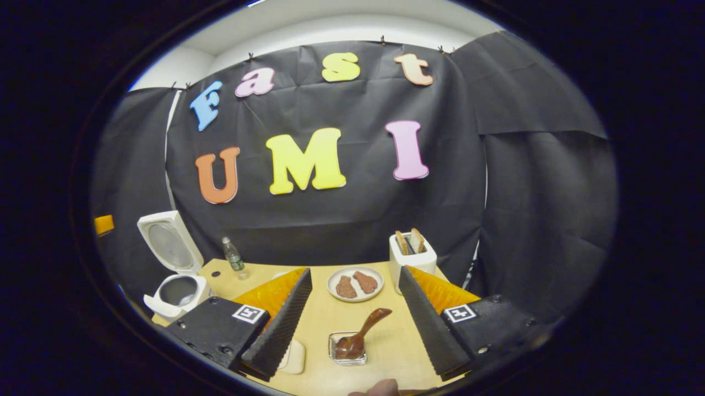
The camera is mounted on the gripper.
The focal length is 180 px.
[INFO] range to the point at <309, 195> (centimeters): 79.3
[INFO] sensor-to-white toaster near <412, 258> distance (centimeters): 46.4
[INFO] the white toaster near <412, 258> to the small bottle near <233, 257> dist (centimeters): 67.8
[INFO] the small bottle near <233, 257> distance from lens (centimeters): 57.4
[INFO] the point at <261, 282> camera depth (centimeters): 60.3
